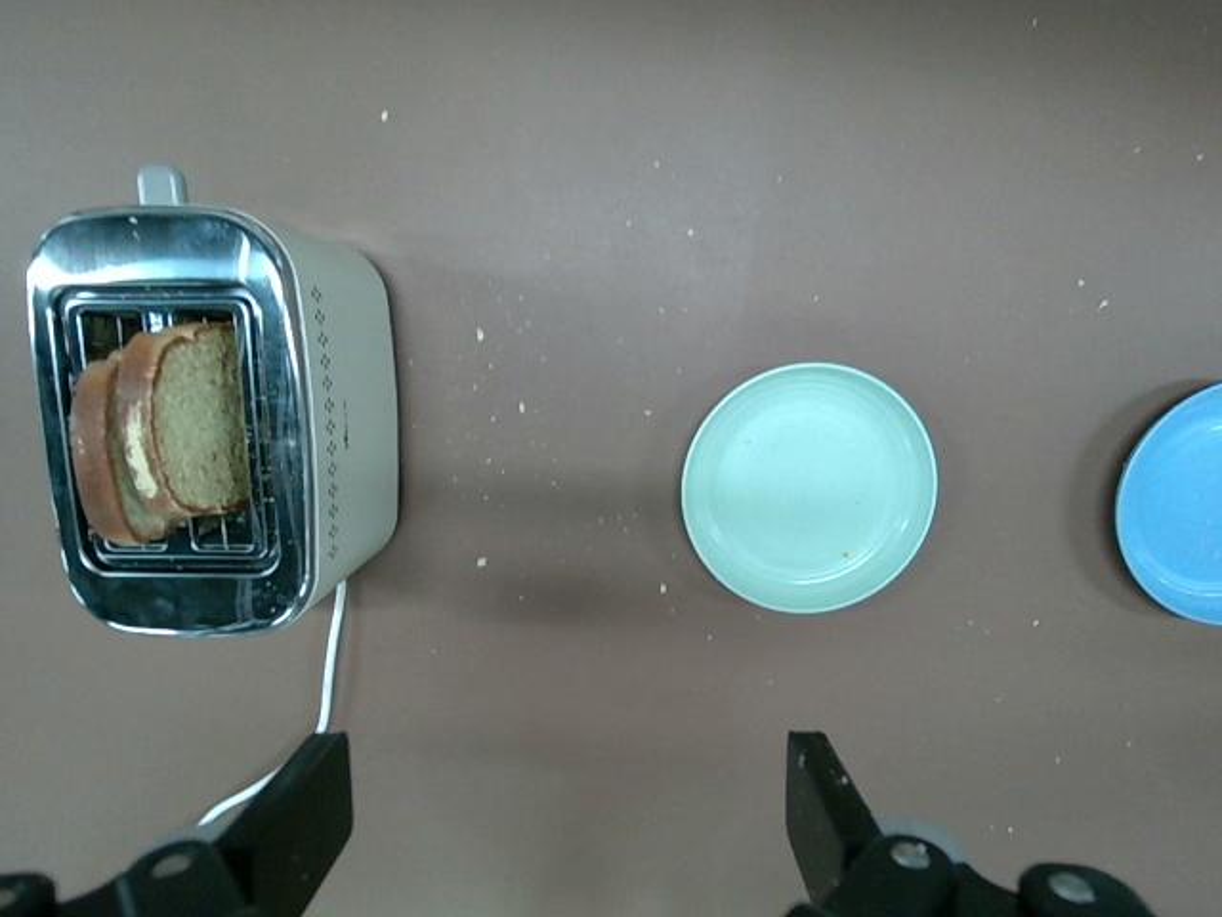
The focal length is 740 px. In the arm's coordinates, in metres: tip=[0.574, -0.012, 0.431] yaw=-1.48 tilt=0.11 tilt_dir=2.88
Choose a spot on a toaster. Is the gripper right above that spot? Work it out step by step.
Toaster: at (117, 272)
Going straight down, the gripper lands at: (626, 438)
Error right in the image ≈ -0.273 m
Error up in the image ≈ 0.124 m
Image right, in the arm's axes = (cos(yaw), sin(yaw)) = (cos(-1.48), sin(-1.48)) = (0.091, -0.996)
Image up, in the arm's axes = (-sin(yaw), cos(yaw)) = (0.996, 0.091)
Move = error right × image right + error up × image up = -0.273 × (0.091, -0.996) + 0.124 × (0.996, 0.091) = (0.099, 0.283) m
New position = tip + move = (0.574, -0.012) + (0.099, 0.283) = (0.673, 0.271) m
Length of the move = √(0.099² + 0.283²) = 0.300 m
Lined up (within 0.02 m)? 0.300 ≥ 0.02, so no
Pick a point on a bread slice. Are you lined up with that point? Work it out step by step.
Bread slice: at (180, 383)
Going straight down, the gripper lands at: (626, 438)
Error right in the image ≈ -0.230 m
Error up in the image ≈ 0.065 m
Image right, in the arm's axes = (cos(yaw), sin(yaw)) = (cos(-1.48), sin(-1.48)) = (0.091, -0.996)
Image up, in the arm's axes = (-sin(yaw), cos(yaw)) = (0.996, 0.091)
Move = error right × image right + error up × image up = -0.230 × (0.091, -0.996) + 0.065 × (0.996, 0.091) = (0.044, 0.235) m
New position = tip + move = (0.574, -0.012) + (0.044, 0.235) = (0.618, 0.223) m
Length of the move = √(0.044² + 0.235²) = 0.239 m
Lined up (within 0.02 m)? 0.239 ≥ 0.02, so no
